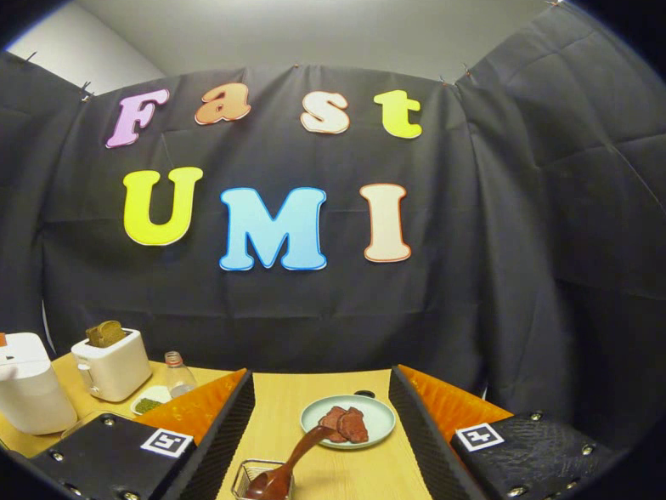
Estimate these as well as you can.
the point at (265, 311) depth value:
864 millimeters
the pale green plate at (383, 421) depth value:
451 millimeters
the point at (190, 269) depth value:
848 millimeters
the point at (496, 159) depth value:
829 millimeters
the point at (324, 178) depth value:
918 millimeters
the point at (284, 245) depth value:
892 millimeters
